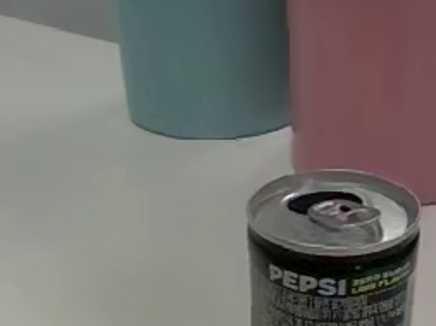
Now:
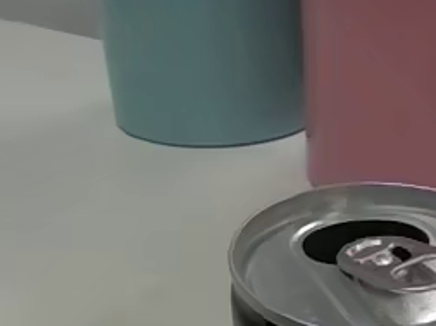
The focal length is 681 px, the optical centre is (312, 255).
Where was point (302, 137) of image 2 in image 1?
[288, 130]
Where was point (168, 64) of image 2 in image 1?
[176, 70]
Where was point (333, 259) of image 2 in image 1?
[306, 212]
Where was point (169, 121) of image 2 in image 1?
[177, 117]
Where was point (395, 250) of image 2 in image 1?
[341, 207]
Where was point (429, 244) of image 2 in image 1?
[362, 203]
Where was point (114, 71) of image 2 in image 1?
[129, 74]
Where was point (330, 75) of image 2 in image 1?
[310, 83]
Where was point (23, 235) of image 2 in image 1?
[64, 210]
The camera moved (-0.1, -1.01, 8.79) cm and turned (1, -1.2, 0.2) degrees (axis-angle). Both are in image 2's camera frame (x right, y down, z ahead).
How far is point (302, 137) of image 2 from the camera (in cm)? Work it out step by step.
Match in image 1: (288, 130)
Lens distortion: small
Without the rotation = (288, 130) rotated by (-1, 1.2, -0.2) degrees = (302, 142)
Shift in y = 142 - 137 = 5 px, too small to triangulate
Depth ≈ 45.4 cm
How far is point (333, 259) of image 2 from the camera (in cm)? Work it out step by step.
Match in image 1: (306, 212)
Lens distortion: small
Without the rotation = (306, 212) rotated by (-1, 1.2, -0.2) degrees = (320, 224)
Shift in y = 224 - 259 = -35 px
Pixels from centre = 224 - 255 = -31 px
Depth = (focal length × move down - pixels from centre × move ahead) / shift = (681 × (-1.01) - (-31) × 8.79) / (-35) = (-687.81 - (-272.49)) / (-35) = -415.32 / (-35) = 11.9 cm
